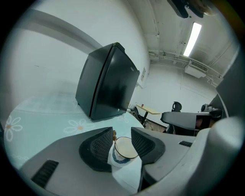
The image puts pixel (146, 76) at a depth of 2.76 m.
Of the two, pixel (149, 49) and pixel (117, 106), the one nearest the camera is pixel (117, 106).
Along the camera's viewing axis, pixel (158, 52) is 1.82 m out.
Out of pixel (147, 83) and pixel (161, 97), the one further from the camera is pixel (147, 83).
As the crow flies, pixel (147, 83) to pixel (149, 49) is 1.64 m.
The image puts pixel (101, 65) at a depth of 0.28 m.
